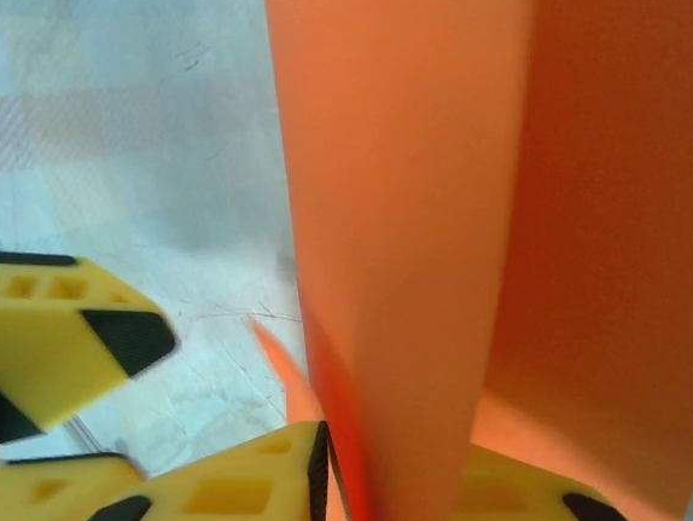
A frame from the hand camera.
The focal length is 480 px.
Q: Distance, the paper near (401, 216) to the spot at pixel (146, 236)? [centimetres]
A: About 15.6 cm apart.
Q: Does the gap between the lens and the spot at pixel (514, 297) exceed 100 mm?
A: No.
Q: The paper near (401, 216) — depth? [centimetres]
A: Looks like 9.0 cm.
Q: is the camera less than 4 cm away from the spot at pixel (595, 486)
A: No.
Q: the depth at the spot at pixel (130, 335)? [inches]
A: 5.3 in from the camera.
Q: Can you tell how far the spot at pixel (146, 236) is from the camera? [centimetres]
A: The spot at pixel (146, 236) sits about 21.0 cm away.
